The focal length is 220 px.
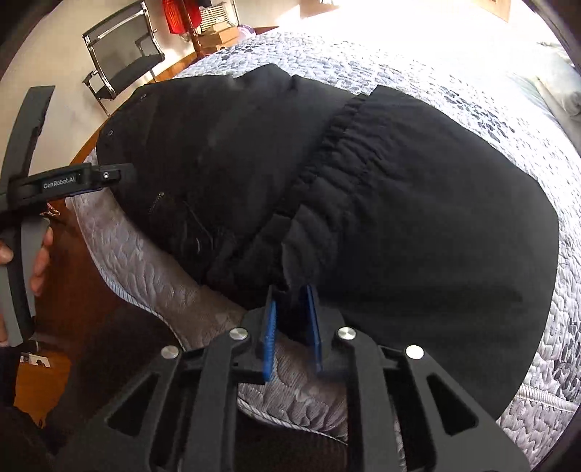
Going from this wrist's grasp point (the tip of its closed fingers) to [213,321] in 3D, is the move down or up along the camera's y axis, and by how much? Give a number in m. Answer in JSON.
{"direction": "down", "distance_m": 0.032}

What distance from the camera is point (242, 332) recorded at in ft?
0.255

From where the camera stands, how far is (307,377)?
14.0cm

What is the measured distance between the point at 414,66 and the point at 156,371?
0.656m

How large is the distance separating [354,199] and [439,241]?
0.070 m

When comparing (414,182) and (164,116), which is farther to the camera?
(164,116)

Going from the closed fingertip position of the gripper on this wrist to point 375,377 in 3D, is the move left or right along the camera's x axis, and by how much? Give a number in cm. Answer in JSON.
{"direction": "right", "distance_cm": 2.4}

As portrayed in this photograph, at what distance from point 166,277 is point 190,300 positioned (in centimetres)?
3.5

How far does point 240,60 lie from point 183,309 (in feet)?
1.729

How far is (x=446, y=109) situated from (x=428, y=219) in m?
0.300

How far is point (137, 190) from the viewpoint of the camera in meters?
0.203

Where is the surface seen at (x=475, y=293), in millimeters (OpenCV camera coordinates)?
(135, 41, 119)

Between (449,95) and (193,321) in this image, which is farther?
(449,95)

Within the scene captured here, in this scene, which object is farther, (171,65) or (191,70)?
(171,65)

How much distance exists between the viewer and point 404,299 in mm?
132

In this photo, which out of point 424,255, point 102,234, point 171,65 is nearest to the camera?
point 424,255

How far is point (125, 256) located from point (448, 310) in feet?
1.014

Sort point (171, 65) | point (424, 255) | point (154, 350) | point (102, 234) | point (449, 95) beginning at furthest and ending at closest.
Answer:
point (171, 65) → point (449, 95) → point (102, 234) → point (154, 350) → point (424, 255)

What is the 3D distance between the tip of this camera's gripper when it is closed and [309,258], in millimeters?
29

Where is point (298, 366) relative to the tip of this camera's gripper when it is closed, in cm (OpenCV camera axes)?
(0.3, 5.6, 1.4)

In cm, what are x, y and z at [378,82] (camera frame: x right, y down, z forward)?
(15.2, -27.8, 30.2)

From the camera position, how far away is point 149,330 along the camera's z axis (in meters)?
0.169

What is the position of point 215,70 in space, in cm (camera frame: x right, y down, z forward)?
(-17.5, -37.9, 37.4)

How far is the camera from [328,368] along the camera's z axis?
0.213 ft

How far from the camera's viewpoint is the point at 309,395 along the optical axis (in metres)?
0.135

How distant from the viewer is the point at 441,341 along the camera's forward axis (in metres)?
0.117

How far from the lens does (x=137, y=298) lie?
0.183 m
